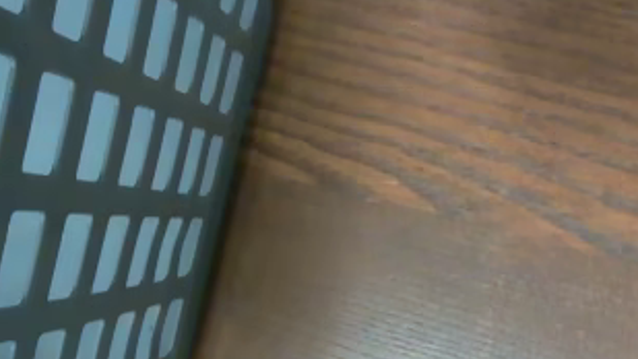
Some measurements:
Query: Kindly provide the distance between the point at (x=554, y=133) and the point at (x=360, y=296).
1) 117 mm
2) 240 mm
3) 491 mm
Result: 1
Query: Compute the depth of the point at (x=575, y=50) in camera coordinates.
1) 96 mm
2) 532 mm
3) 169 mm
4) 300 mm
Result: 4
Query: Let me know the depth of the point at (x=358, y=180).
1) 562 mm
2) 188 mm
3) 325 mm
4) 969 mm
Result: 3
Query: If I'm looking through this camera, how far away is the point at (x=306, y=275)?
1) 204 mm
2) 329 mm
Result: 2
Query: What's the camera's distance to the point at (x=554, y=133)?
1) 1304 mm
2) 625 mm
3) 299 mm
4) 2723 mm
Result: 3
